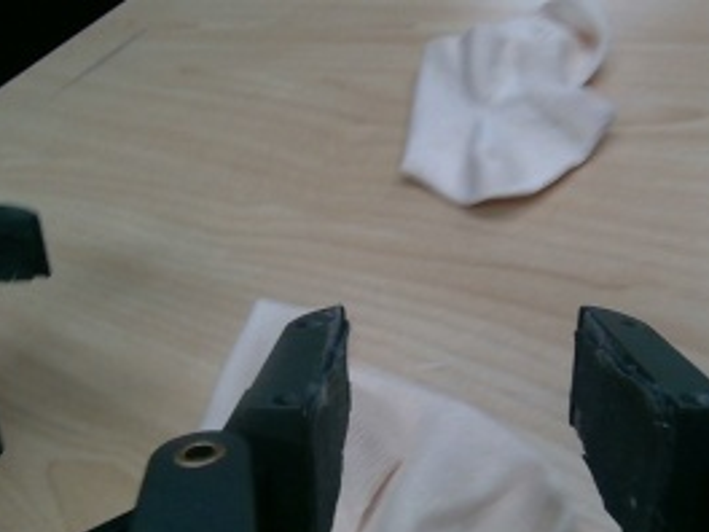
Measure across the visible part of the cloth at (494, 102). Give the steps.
Actual size ≈ 8.0 cm
Opposite edges: (411, 108), (598, 96)
Size in pixels = sqrt((598 - 411)^2 + (108 - 96)^2) = 187 px
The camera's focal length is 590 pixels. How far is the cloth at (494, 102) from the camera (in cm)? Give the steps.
Depth = focal length * actual size / size in pixels = 590 * 8.0 / 187 = 25.2 cm
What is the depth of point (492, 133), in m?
0.23
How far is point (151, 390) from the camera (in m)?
0.20
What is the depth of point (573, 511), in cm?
14.3
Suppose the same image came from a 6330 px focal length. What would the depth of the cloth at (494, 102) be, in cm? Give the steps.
Depth = focal length * actual size / size in pixels = 6330 * 8.0 / 187 = 270.8 cm
